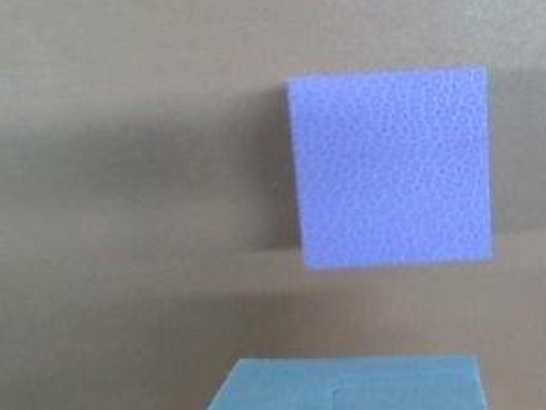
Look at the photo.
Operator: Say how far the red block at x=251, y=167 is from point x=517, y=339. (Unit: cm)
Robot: no red block in view
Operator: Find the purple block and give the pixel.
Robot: x=394, y=170
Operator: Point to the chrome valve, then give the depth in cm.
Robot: not in view
